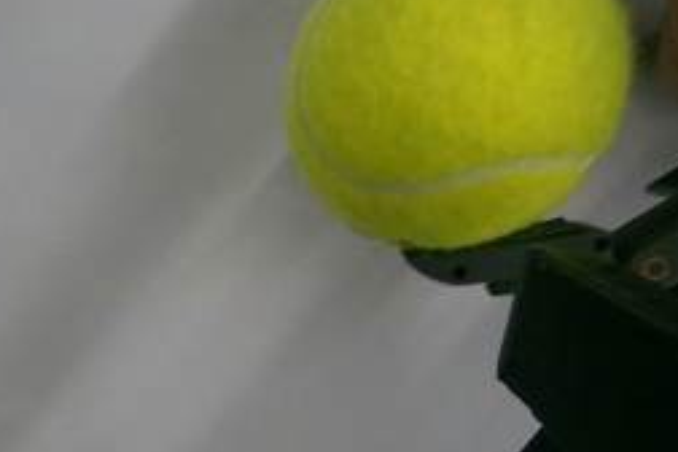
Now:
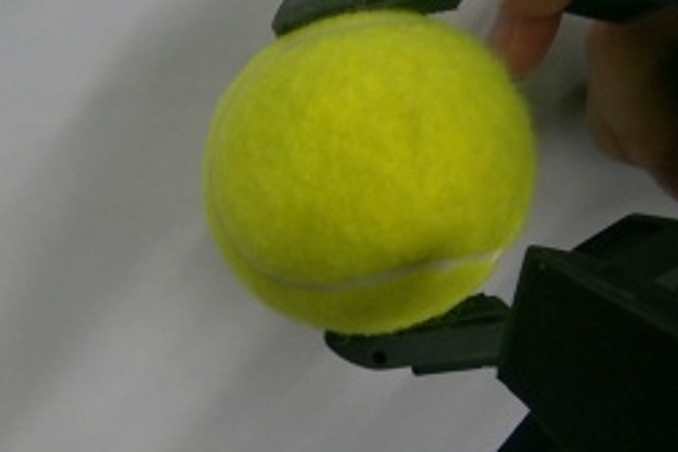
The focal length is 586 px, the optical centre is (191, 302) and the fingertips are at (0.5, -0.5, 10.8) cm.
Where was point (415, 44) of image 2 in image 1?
out of view
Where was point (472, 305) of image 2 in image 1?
[553, 224]
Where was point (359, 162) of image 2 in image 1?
[460, 53]
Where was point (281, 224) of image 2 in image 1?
[375, 122]
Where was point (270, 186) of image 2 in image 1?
[366, 84]
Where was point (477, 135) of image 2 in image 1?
[579, 28]
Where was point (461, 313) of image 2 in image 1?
[545, 227]
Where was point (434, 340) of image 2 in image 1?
[517, 253]
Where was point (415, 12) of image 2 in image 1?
out of view
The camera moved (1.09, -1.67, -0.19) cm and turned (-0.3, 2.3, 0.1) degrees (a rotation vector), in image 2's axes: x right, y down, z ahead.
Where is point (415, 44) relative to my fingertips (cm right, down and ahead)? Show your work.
Match in image 1: out of view, so can't triangulate
Depth by eye ≈ 9.6 cm
Right of the camera = (x - centre x) × depth / focal length = (415 - 191) × 9.6 / 586 = 3.7 cm
Down from the camera = (y - centre y) × depth / focal length = (44 - 302) × 9.6 / 586 = -4.2 cm
Offset = (right, down, depth) - fingertips = (3.7, -4.2, 9.6) - (0.5, -0.5, 10.8) = (3.2, -3.7, -1.2) cm
Between the fingers? no
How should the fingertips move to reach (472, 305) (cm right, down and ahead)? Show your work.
Match in image 1: (553, 224)
Lens distortion: small
With the camera's turn undone = (553, 224) rotated by (0.3, -2.3, -0.1) degrees = (521, 222)
Disparity in y = 222 - 305 = -83 px
Pixels from centre = 222 - 302 = -80 px
Depth = (focal length × move down - pixels from centre × move ahead) / disparity = (586 × (-1.67) - (-80) × (-0.19)) / (-83) = (-978.62 - 15.2) / (-83) = -993.82 / (-83) = 12.0 cm
Right of the camera = (x - centre x) × depth / focal length = (472 - 191) × 12.0 / 586 = 5.8 cm
Down from the camera = (y - centre y) × depth / focal length = (305 - 302) × 12.0 / 586 = 0.1 cm
Offset = (right, down, depth) - fingertips = (5.8, 0.1, 12.0) - (0.5, -0.5, 10.8) = (5.3, 0.6, 1.2) cm
Between the fingers? no
